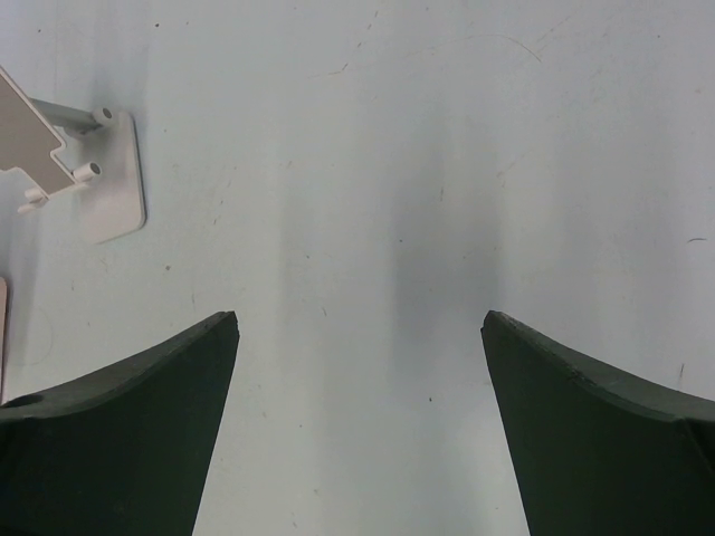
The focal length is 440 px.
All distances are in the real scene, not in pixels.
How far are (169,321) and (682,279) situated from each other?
35.8 cm

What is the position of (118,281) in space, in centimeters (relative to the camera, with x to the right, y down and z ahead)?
(-20.9, 0.9, 37.3)

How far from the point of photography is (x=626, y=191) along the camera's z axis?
26.2 centimetres

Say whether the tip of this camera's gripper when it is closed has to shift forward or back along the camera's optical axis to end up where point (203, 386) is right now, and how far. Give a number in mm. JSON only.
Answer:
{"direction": "back", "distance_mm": 32}

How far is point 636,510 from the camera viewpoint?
0.070m

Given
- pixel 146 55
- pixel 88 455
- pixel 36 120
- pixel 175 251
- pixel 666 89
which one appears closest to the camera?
pixel 88 455

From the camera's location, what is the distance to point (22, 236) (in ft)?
1.357

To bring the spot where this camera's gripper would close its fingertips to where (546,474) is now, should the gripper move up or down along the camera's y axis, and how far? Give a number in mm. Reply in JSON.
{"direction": "down", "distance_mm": 29}

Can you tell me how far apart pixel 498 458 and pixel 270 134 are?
28.2 cm

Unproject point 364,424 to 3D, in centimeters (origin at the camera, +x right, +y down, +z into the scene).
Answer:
(0.1, 10.5, 29.7)

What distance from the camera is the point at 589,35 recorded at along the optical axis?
277 millimetres

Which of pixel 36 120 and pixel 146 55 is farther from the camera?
pixel 146 55

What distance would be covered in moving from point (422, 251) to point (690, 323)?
0.161 m

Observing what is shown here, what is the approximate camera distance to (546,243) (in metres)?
0.273

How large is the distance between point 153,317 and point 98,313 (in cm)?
6.0

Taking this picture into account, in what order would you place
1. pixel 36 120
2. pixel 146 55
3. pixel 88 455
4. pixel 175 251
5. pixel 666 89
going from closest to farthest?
pixel 88 455, pixel 666 89, pixel 36 120, pixel 175 251, pixel 146 55

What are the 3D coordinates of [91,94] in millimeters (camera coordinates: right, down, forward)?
(-255, -166, 406)

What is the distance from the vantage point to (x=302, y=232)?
32.5 cm

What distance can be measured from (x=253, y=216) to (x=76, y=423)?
0.930 ft

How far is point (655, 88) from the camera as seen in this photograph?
263 mm

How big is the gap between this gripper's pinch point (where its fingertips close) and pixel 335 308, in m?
0.163

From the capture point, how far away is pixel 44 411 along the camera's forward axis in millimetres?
66

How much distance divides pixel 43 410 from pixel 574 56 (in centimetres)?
32.4

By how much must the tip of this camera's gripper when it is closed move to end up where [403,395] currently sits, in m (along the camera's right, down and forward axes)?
(0.029, 0.066, 0.141)

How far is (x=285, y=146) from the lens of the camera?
33.7 centimetres

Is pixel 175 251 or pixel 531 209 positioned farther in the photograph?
pixel 175 251

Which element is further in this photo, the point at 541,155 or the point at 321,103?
the point at 321,103
